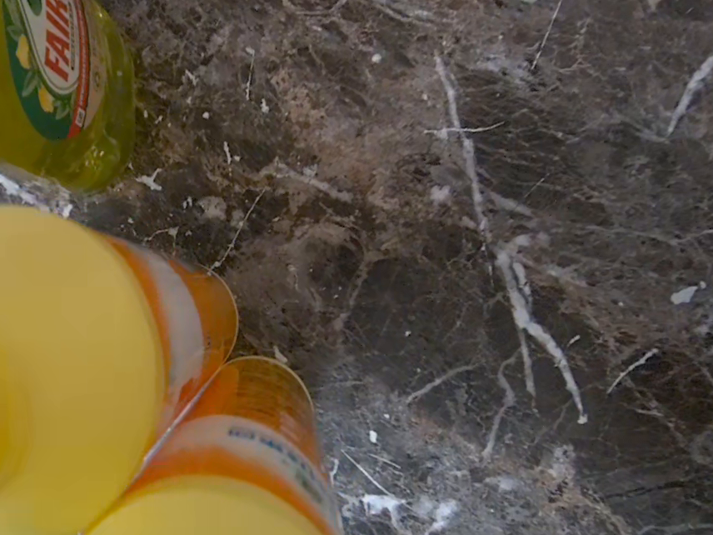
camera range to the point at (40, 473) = 6.7 cm
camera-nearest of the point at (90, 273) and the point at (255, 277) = the point at (90, 273)
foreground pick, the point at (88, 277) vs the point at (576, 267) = the point at (88, 277)
